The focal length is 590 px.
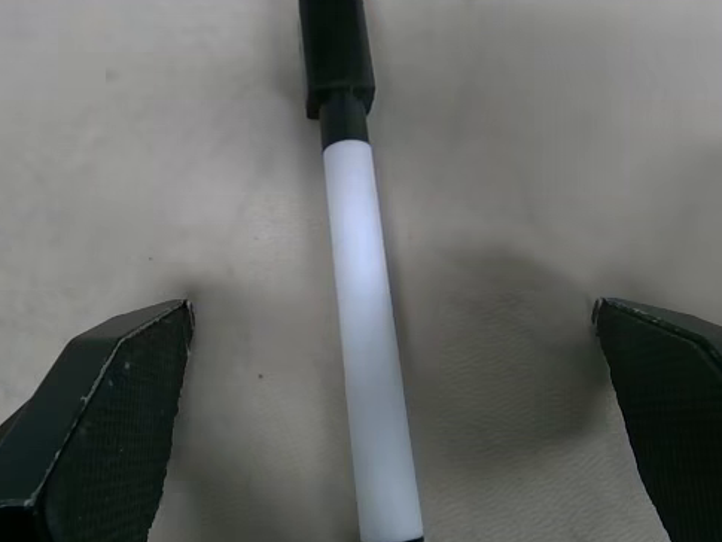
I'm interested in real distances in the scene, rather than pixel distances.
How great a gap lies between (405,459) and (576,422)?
0.102 ft

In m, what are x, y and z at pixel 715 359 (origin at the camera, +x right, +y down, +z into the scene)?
(0.042, 0.011, 0.071)

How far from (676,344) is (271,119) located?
0.262ft

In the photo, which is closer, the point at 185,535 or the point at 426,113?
the point at 185,535

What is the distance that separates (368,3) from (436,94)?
2.6 centimetres

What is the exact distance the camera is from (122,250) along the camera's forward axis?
106 mm

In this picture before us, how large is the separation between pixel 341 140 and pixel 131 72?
0.05m

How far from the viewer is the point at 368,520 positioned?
91 mm

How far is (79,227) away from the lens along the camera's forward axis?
10.7 centimetres

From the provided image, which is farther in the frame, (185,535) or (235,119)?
(235,119)

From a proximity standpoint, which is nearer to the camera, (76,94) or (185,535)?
(185,535)

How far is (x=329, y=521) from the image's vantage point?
0.09 metres

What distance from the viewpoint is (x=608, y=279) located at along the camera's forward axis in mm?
109

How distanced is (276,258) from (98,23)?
64 mm

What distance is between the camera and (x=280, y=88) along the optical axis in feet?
0.38

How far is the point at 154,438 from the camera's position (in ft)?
0.27

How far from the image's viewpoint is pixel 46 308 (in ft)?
0.33

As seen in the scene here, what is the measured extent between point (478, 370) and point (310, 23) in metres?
0.07

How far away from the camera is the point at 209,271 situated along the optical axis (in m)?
0.10

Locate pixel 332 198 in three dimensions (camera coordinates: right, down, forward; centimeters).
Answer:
(-0.5, -1.3, 10.4)

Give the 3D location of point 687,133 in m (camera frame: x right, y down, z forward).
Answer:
(0.066, -0.028, 0.121)
